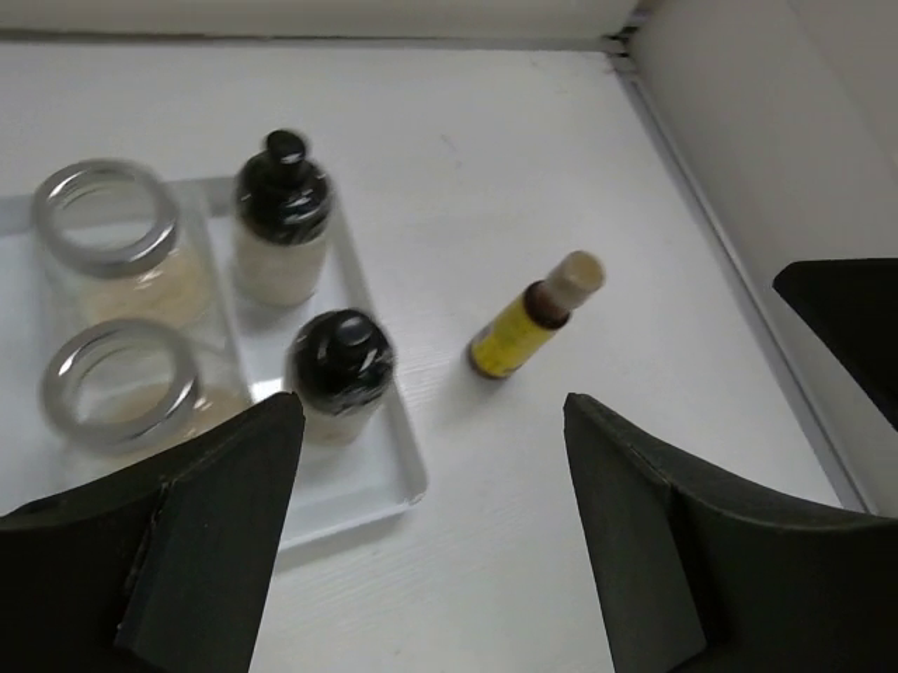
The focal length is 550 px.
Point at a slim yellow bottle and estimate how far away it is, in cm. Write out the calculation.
Pixel: (538, 314)
Endpoints: (518, 296), (553, 333)
Size in pixels = √((553 - 518)² + (333 - 296)²) = 51 px
Actual size ≈ 3.5 cm
Distance from the camera = focal length × actual size / size in pixels = 550 × 3.5 / 51 = 37.7 cm
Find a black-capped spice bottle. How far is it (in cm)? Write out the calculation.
Pixel: (285, 192)
Endpoints: (238, 216), (329, 219)
Size in pixels = √((329 - 238)² + (219 - 216)²) = 91 px
Actual size ≈ 5.3 cm
Distance from the camera = focal length × actual size / size in pixels = 550 × 5.3 / 91 = 32.0 cm
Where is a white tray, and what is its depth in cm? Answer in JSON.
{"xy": [362, 483], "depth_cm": 38.8}
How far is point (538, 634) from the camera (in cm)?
39.0
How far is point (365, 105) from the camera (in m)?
0.52
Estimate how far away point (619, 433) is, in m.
0.11
